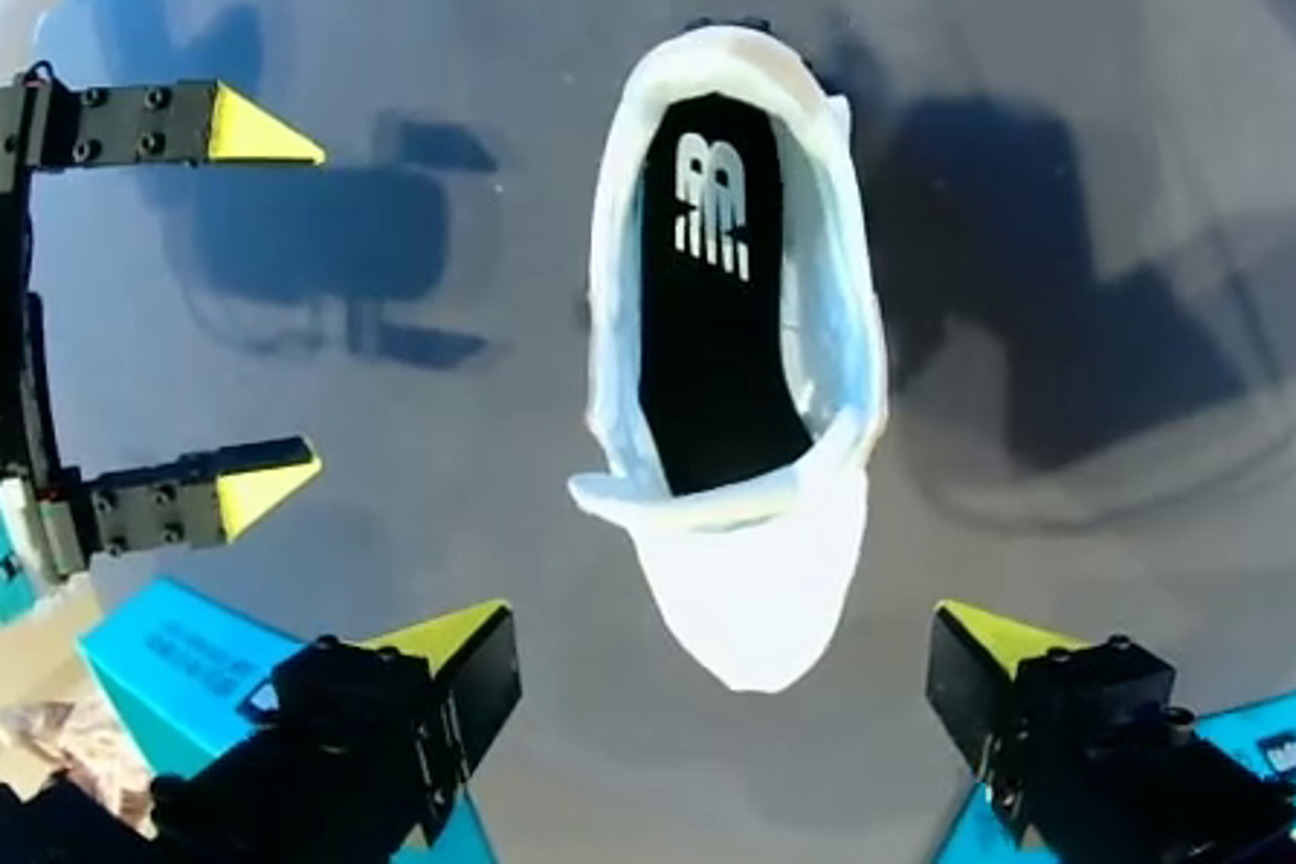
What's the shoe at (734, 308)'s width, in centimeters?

9.4 centimeters

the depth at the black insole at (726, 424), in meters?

0.252 meters

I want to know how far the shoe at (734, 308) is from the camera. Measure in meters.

0.241 meters

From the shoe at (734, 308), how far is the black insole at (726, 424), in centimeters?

4.8 centimeters

